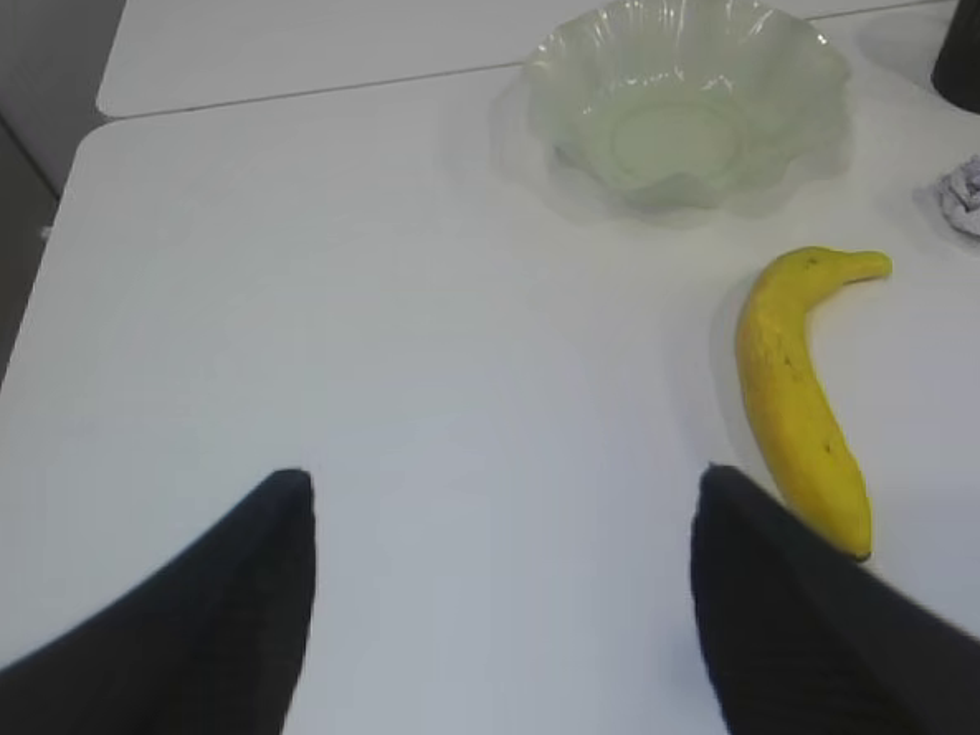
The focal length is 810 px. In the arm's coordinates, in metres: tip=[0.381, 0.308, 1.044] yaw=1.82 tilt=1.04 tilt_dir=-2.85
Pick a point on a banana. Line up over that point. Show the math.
Banana: at (813, 469)
Where the gripper would land: below the image
Error right in the image ≈ 0.135 m
Error up in the image ≈ 0.132 m
Image right, in the arm's axes = (cos(yaw), sin(yaw)) = (cos(1.82), sin(1.82)) = (-0.247, 0.969)
Image up, in the arm's axes = (-sin(yaw), cos(yaw)) = (-0.969, -0.247)
Move = error right × image right + error up × image up = 0.135 × (-0.247, 0.969) + 0.132 × (-0.969, -0.247) = (-0.161, 0.098) m
New position = tip + move = (0.381, 0.308) + (-0.161, 0.098) = (0.220, 0.406) m
Length of the move = √((-0.161)² + 0.098²) = 0.188 m
Already lined up (within 0.02 m)? 0.188 ≥ 0.02, so no
